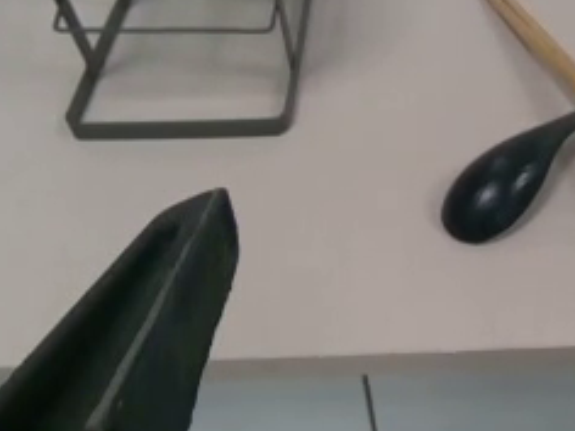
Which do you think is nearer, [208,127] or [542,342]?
[542,342]

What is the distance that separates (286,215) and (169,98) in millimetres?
110

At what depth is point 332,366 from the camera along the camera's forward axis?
33.2cm

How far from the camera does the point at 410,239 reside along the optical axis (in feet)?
1.19

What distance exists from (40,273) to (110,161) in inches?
2.78

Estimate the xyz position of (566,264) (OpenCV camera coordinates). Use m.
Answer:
(0.124, 0.021, 0.339)

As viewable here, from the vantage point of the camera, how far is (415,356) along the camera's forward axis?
325 mm

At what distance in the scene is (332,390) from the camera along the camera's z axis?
0.37 m

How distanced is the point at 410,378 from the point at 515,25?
8.86 inches

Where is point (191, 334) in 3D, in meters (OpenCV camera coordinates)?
(-0.012, 0.016, 0.111)

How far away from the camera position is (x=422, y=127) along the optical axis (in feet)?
1.35

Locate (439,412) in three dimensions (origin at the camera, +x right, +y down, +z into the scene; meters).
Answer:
(0.074, 0.097, 0.382)

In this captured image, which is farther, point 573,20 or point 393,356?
point 573,20

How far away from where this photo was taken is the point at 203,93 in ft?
1.47

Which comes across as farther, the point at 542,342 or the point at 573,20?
the point at 573,20

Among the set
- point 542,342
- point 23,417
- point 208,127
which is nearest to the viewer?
point 23,417

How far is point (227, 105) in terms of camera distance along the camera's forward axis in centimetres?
44.0

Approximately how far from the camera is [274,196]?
0.39 meters

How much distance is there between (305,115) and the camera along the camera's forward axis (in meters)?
0.43

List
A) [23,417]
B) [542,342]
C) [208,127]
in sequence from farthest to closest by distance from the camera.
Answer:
[208,127] > [542,342] > [23,417]

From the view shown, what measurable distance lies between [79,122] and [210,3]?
0.12 m

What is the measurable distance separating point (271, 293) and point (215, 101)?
0.13 m

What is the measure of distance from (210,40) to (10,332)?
201 millimetres
